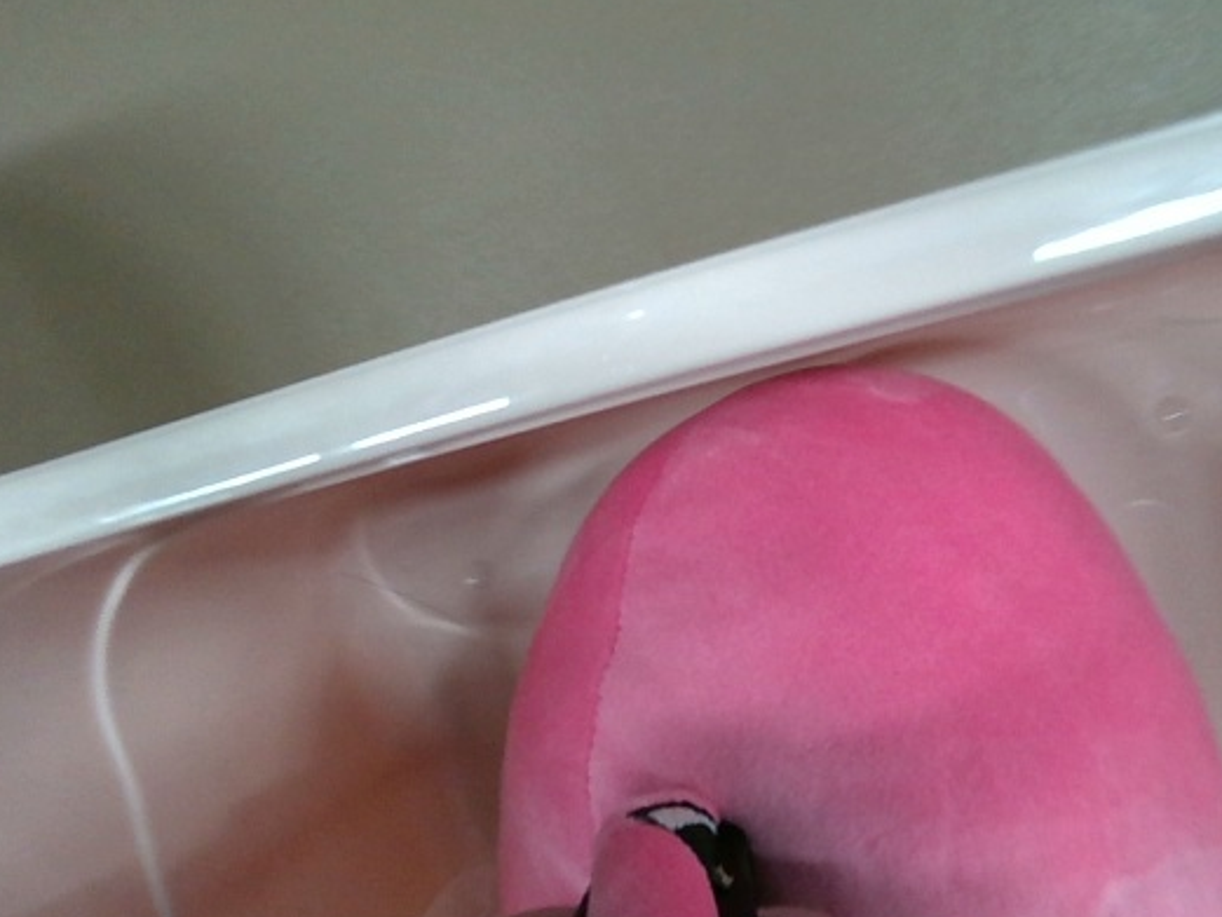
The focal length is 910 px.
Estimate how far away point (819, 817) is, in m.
0.154
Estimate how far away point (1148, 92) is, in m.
0.218
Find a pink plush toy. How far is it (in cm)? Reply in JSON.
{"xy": [845, 622], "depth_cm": 16.8}
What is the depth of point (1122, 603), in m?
0.184
